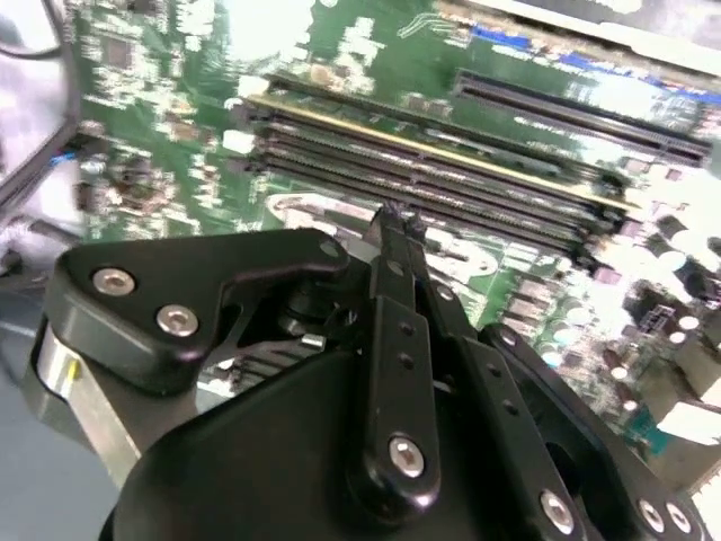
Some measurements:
Input: Give me the depth of the spot at 684,335. Report lengths in cm.
Output: 18.4 cm
Input: Can you tell how far the spot at 493,127 is from the camera, in cm?
Output: 16.7 cm
Input: How far does the spot at 301,83 sit from the spot at 493,127, in cm?
Output: 7.4 cm
Input: Quick one: depth of the spot at 301,83, in cm?
Output: 16.9 cm
